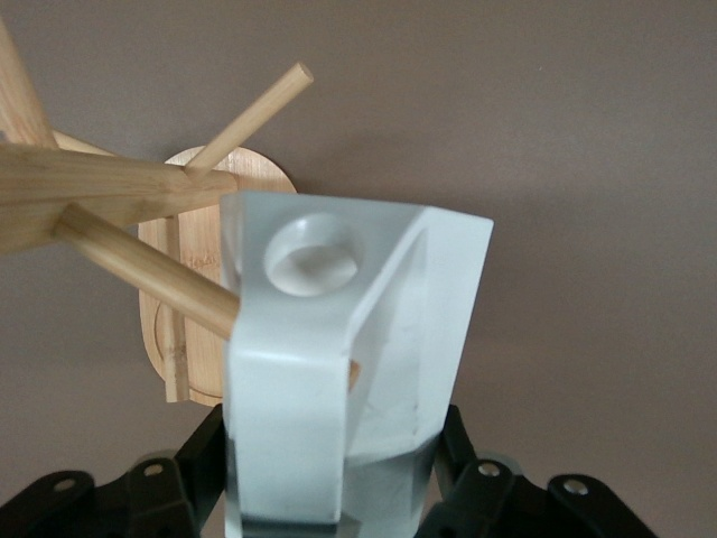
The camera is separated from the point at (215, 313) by 9.6 centimetres.
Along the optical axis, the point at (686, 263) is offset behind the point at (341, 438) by 31.6 centimetres.
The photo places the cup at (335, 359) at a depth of 8.6 centimetres.
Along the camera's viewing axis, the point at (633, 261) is 40.5 centimetres out.
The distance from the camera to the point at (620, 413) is 43.6 centimetres.
